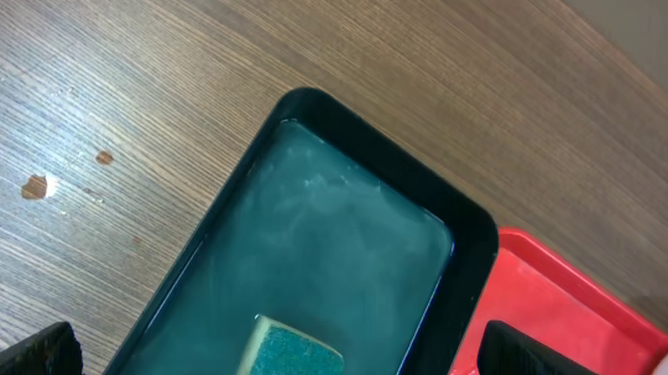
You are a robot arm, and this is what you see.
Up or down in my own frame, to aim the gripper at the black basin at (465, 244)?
down
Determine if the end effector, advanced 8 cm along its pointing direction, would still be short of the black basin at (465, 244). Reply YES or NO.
YES
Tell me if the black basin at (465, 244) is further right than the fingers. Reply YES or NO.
YES
